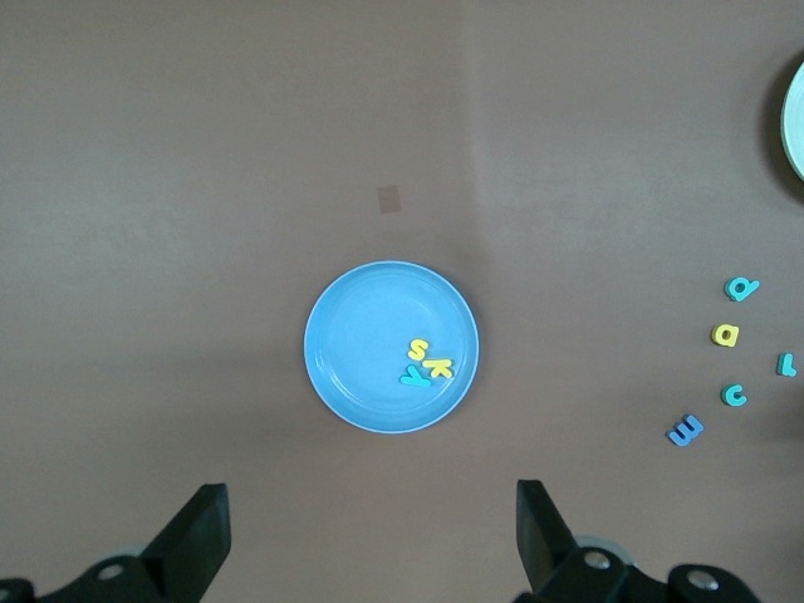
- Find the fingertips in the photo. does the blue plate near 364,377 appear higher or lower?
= higher
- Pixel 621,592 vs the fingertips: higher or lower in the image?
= lower
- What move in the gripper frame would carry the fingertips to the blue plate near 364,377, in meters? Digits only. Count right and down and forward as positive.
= (-0.04, 0.06, 0.40)
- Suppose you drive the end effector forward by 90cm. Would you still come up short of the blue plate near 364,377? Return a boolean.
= false
